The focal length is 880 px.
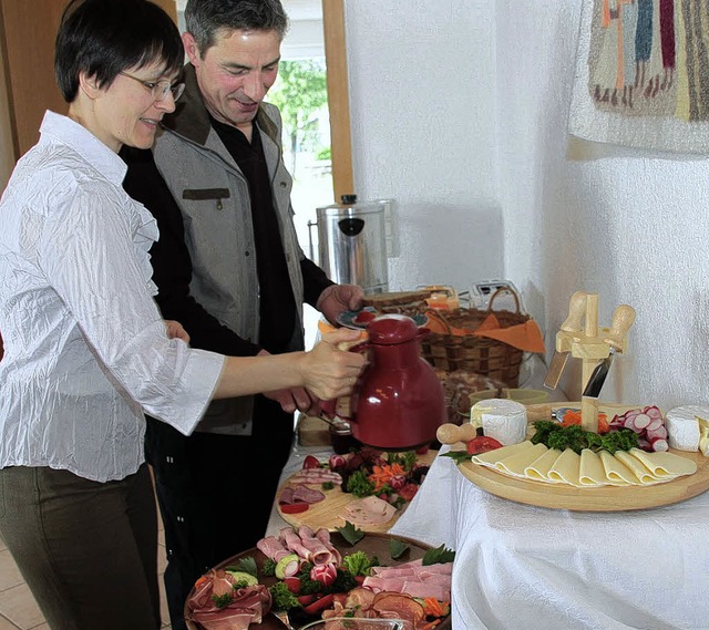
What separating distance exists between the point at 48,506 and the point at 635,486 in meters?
0.73

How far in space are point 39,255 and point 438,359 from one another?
97 centimetres

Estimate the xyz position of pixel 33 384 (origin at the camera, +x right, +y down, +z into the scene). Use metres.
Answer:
(-0.40, 0.09, 1.11)

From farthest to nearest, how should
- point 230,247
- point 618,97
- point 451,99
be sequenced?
point 451,99 > point 230,247 > point 618,97

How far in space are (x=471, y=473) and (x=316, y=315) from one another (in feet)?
18.3

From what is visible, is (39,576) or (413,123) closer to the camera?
(39,576)

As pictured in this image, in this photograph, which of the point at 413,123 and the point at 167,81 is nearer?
the point at 167,81

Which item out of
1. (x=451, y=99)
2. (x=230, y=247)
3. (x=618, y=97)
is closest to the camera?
(x=618, y=97)

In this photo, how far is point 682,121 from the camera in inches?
40.0

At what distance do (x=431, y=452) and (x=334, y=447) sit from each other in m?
0.20

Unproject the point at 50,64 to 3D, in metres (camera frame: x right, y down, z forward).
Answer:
(-1.26, -1.04, 3.63)

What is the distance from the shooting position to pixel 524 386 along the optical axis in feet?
6.31

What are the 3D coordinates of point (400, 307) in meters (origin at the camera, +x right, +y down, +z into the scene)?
(0.11, -0.02, 2.17)

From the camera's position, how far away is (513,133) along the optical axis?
252 cm

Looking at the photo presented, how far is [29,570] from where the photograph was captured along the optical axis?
114cm

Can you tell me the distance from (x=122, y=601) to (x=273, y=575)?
255 mm

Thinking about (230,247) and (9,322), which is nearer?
(9,322)

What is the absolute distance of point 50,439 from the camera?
3.64ft

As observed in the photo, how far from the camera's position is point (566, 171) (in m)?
1.81

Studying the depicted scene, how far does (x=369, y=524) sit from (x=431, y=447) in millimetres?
336

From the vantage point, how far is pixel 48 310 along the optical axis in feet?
3.52

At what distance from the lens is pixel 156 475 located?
171 centimetres

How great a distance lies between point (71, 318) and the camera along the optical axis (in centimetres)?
108
